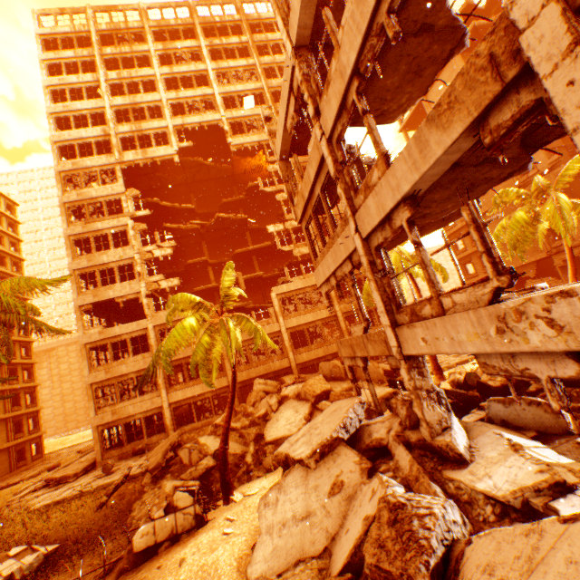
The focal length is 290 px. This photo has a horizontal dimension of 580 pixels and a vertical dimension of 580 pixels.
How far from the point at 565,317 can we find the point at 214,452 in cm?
1445

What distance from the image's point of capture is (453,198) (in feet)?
21.6

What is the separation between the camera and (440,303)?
5.36m

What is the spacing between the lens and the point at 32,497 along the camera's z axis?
17734mm

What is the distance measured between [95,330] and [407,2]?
25.6 meters

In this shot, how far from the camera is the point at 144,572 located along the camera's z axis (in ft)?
24.0

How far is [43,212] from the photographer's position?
254ft

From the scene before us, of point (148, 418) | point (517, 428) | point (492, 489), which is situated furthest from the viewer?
point (148, 418)

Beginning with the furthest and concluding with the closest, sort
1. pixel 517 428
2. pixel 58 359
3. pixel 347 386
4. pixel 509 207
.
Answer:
pixel 58 359, pixel 509 207, pixel 347 386, pixel 517 428

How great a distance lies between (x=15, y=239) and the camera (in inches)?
1640

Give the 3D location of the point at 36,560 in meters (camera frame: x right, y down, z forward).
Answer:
(-8.97, 9.58, 10.27)

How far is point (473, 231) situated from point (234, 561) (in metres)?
8.32

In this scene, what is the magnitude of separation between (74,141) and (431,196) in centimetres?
3140

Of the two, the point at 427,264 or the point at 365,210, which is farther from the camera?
the point at 365,210

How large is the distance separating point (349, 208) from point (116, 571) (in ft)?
36.9

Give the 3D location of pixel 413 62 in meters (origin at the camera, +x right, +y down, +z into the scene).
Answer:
(2.81, -5.17, 6.58)

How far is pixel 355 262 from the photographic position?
838 cm

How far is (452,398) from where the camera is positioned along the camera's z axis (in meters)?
9.43

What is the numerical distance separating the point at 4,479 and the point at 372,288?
43.6 metres

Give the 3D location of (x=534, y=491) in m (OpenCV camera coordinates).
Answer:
(3.82, 3.15, 4.54)

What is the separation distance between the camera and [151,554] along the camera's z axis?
8.00 meters

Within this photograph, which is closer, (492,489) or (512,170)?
(492,489)

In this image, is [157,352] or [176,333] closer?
[176,333]
